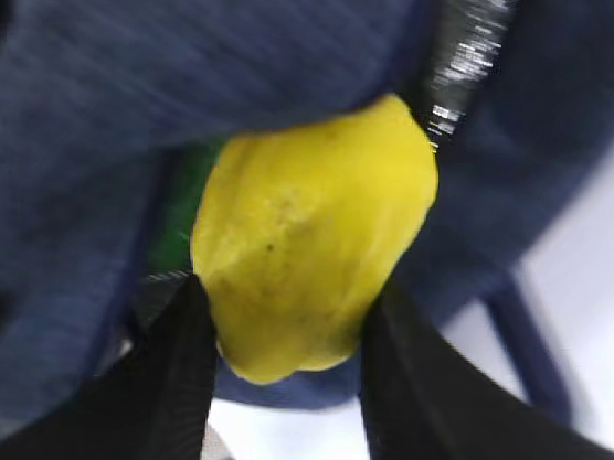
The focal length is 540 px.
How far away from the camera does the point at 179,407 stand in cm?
7.8

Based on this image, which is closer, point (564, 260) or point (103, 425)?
point (103, 425)

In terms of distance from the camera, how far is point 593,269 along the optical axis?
195 millimetres

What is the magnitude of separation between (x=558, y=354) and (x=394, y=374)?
0.144 metres

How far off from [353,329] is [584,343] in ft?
0.422

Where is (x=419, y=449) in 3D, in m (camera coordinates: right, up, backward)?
(0.014, -0.028, -0.071)

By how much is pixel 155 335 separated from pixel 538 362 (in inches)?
6.55

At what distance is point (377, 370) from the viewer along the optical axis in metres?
0.097

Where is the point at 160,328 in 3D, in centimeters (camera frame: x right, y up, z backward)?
(-2.5, -1.7, -9.2)

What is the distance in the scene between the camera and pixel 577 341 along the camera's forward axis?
0.199 metres

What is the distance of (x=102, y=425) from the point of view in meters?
0.067

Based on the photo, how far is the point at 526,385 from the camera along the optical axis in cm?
21.4

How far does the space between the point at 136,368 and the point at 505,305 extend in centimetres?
17.2

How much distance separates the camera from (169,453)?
70 millimetres

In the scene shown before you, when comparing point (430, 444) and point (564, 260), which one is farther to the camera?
point (564, 260)

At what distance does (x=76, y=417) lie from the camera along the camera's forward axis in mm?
69

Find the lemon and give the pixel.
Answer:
[311,243]

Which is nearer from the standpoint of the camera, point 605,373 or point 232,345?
point 232,345
